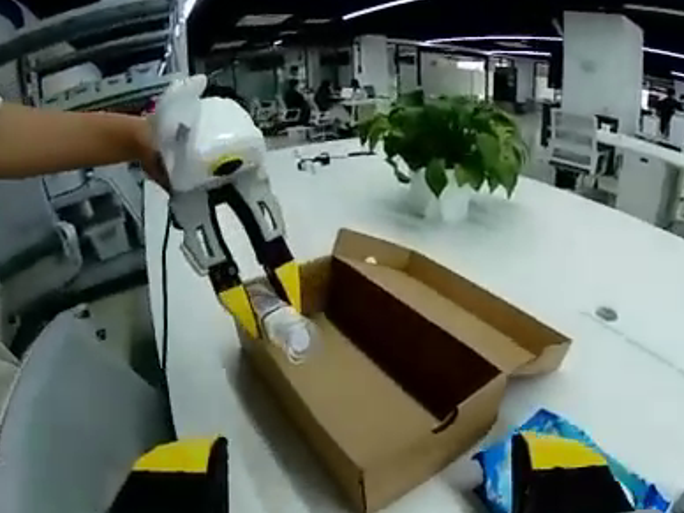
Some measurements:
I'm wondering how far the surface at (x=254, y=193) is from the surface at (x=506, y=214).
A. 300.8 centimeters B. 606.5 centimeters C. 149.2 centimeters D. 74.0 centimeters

D

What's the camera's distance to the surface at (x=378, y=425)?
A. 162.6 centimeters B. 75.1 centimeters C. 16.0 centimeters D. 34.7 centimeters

D

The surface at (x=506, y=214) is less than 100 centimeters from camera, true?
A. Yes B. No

A

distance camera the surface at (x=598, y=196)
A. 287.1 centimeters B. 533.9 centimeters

A

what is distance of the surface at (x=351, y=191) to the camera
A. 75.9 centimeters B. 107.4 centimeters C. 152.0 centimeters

B

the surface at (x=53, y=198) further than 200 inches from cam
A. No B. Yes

A

